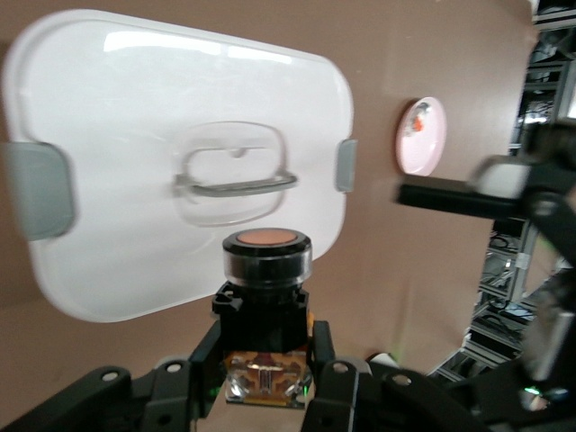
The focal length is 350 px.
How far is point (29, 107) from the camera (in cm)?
21.5
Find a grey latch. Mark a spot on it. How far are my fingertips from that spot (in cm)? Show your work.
Where the fingertips would meet: at (268, 351), depth ≈ 16.4 cm
Grey latch: at (37, 166), depth ≈ 22.3 cm
Ahead = object depth - fingertip depth = 22.3 - 16.4 = 5.9 cm
Right of the fingertips ≈ -15.3 cm
Down from the fingertips ≈ -9.6 cm
Total distance = √(ahead² + right² + down²) = √(5.9² + (-15.3)² + (-9.6)²) = 19.0 cm
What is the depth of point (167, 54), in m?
0.26
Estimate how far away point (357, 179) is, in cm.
69.3
